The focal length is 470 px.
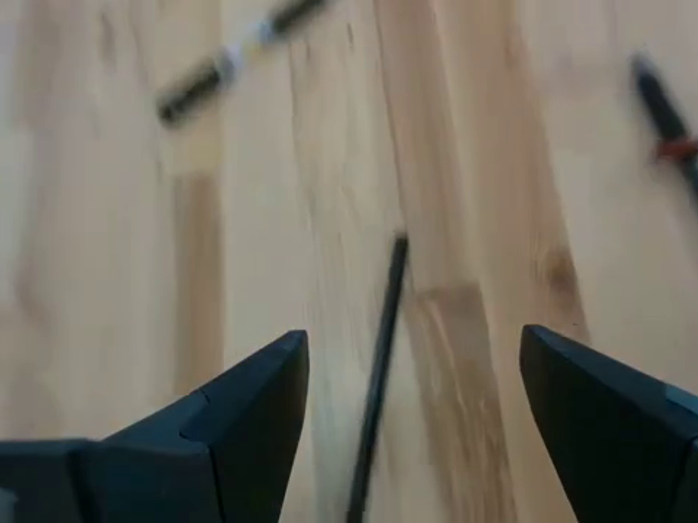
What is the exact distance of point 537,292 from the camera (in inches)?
8.54

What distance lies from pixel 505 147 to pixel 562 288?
0.254ft

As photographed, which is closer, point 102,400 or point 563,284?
point 563,284

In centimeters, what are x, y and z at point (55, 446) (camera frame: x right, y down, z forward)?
(-2.2, 1.4, 3.7)

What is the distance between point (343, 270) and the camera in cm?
24.1

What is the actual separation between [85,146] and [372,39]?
0.19m

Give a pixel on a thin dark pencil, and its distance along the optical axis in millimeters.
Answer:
(378,369), 223 millimeters

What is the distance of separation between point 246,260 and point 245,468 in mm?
192

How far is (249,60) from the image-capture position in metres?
0.29

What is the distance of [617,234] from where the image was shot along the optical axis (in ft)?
0.71

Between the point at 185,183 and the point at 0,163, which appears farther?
the point at 0,163

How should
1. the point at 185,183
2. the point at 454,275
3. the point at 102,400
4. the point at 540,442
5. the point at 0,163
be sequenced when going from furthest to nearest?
the point at 0,163 > the point at 185,183 > the point at 102,400 > the point at 454,275 > the point at 540,442

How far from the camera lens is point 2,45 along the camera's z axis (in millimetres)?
339

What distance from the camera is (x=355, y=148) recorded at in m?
0.26

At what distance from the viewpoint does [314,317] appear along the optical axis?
0.24 meters

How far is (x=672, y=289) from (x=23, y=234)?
0.35 metres

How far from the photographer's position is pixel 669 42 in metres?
0.23

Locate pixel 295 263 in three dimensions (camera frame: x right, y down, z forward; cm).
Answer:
(-2.7, 0.1, 24.7)
